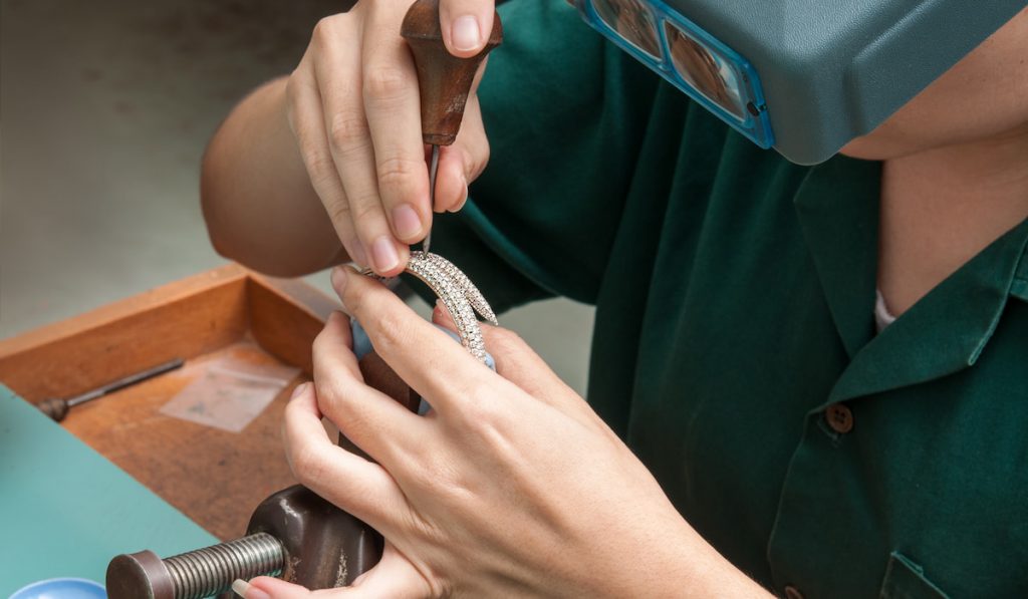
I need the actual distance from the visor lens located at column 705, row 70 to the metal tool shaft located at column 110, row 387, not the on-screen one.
about 424 mm
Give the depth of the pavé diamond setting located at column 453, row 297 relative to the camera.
about 622 mm
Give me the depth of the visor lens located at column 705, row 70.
about 571 mm
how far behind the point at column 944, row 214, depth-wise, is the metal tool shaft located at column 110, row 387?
about 179 mm
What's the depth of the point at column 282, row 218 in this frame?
about 808 mm
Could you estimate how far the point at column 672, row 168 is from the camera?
about 824 mm
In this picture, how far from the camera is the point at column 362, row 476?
about 592 mm
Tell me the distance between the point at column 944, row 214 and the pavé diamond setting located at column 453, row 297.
about 213 mm
